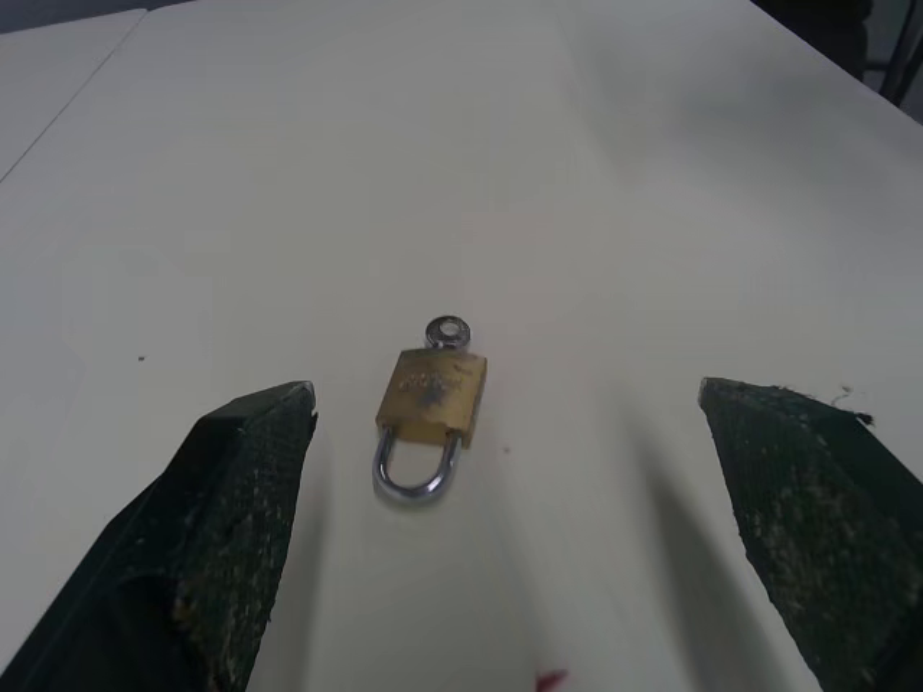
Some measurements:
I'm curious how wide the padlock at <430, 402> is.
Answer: 0.9 in
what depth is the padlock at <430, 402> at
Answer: 5.3 in
